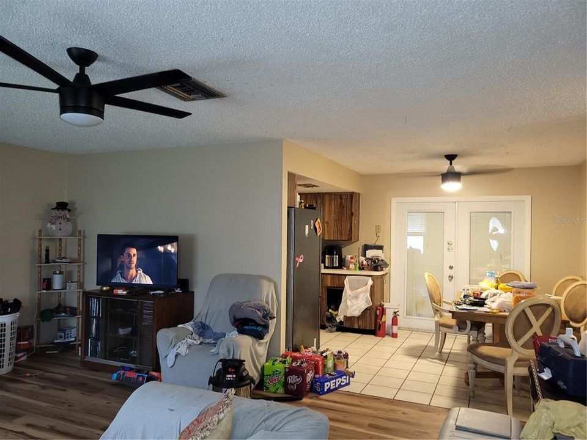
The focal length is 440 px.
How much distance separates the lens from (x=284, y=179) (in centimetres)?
435

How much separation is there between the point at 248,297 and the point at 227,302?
0.73ft

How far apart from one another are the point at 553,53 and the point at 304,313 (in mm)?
3330

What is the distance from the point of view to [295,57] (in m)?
2.33

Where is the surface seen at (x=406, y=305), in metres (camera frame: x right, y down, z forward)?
(1.72, 1.30, 6.70)

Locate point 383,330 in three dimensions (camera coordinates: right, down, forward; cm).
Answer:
(126, 155, 618)

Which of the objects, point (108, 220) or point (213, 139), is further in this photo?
point (108, 220)

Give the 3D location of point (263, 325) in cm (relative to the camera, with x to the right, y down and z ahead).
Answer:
(-26, 94, 391)

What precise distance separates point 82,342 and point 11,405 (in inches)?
40.6

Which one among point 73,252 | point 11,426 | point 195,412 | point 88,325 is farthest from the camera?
point 73,252

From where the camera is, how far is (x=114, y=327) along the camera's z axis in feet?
15.0

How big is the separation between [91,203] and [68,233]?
0.44 metres

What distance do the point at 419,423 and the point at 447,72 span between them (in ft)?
8.39

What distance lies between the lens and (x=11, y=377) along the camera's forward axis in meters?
4.25

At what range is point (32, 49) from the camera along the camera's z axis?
228cm

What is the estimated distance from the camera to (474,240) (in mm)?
6289

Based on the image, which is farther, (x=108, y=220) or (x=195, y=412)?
(x=108, y=220)

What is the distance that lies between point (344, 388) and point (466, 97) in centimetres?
276

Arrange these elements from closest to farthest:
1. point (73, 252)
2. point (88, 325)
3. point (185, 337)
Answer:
point (185, 337) < point (88, 325) < point (73, 252)

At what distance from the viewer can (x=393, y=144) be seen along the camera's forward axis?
14.9 ft

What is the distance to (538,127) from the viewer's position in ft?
12.3

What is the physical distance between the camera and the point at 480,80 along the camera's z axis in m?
2.64

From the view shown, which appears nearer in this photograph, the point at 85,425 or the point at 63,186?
the point at 85,425
